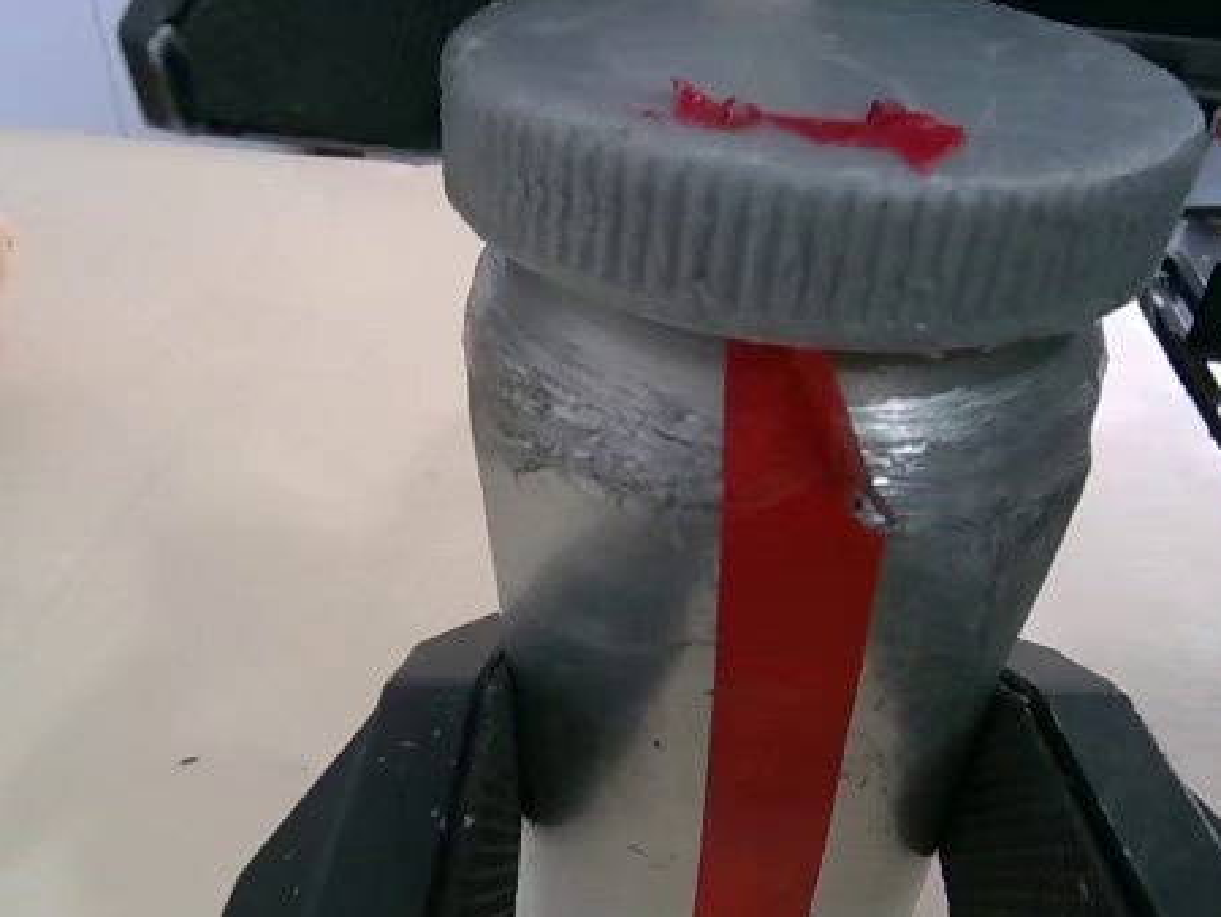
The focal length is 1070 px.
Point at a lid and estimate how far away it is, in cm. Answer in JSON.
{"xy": [731, 153], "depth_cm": 5.6}
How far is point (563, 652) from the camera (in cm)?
7.5
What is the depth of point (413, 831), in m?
0.07
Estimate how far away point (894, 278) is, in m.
0.06
